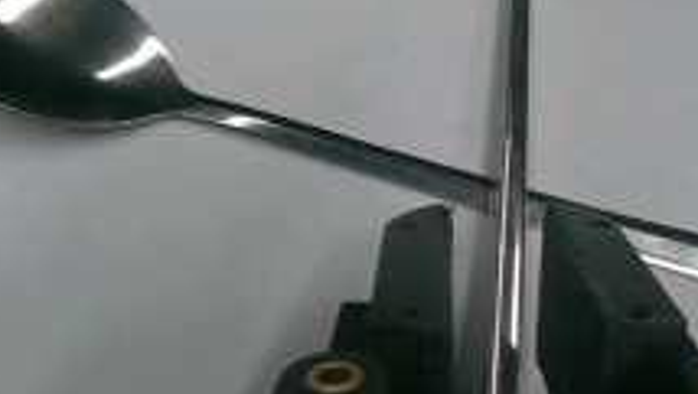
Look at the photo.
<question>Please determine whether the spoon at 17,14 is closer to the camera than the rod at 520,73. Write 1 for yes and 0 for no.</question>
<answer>1</answer>
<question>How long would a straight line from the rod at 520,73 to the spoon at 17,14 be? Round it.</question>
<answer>approximately 4 inches</answer>
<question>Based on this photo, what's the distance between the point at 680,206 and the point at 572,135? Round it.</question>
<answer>approximately 1 inch</answer>
